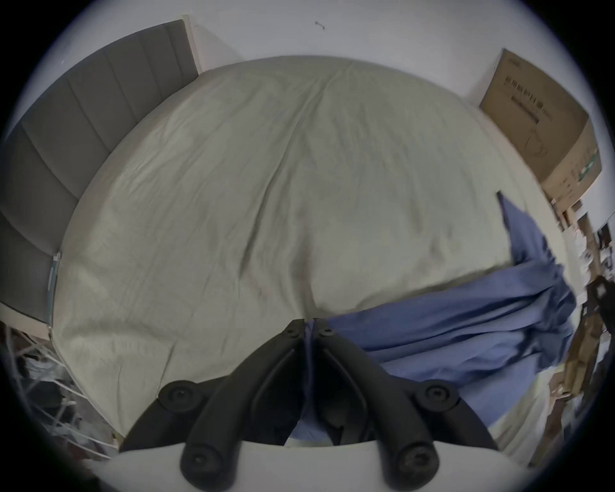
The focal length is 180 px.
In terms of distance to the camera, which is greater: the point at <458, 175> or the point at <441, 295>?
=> the point at <458, 175>
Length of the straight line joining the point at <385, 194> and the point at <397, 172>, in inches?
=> 1.4in
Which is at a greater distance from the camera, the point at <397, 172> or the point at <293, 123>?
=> the point at <293, 123>
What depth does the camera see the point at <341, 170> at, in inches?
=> 6.3in
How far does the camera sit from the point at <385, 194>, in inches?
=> 5.8in
